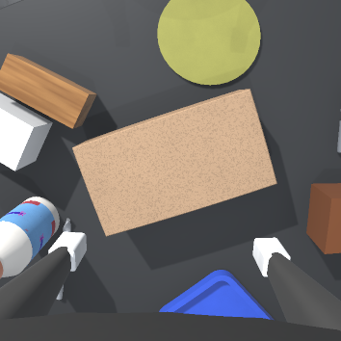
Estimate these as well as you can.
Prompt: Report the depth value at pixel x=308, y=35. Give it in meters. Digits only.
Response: 0.335

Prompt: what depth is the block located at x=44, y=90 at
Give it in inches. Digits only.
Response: 12.6

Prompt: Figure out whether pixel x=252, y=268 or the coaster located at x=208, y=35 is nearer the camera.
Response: coaster located at x=208, y=35

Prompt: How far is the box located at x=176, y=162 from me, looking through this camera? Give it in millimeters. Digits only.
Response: 309

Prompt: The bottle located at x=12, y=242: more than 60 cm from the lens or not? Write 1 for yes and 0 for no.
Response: 0

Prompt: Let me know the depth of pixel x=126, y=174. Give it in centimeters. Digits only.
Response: 31.2

